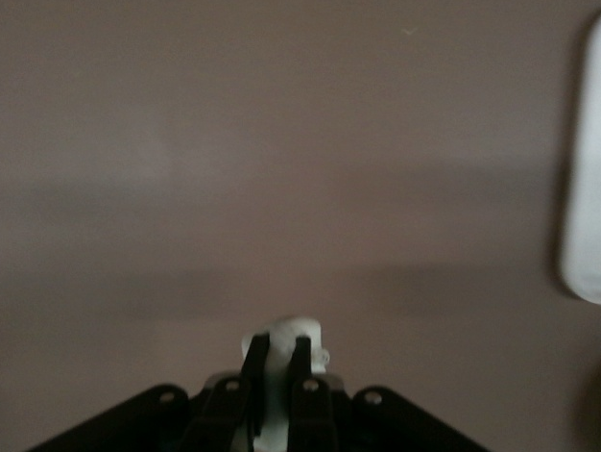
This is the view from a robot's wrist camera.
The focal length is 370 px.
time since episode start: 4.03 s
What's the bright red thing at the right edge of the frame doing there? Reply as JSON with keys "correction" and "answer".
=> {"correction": "the thing at the right edge is white, not red", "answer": "it's just resting on the surface, partly out of frame"}
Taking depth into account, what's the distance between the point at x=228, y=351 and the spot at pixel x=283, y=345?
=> 18.1 cm.
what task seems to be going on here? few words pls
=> gripping and moving a small white object
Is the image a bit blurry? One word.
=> Yes
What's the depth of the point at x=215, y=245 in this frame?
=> 29.9 cm.
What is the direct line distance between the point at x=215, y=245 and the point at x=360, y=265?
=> 11.7 cm.
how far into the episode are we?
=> We're 4.03 s into the episode.
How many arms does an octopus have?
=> An octopus has eight arms.
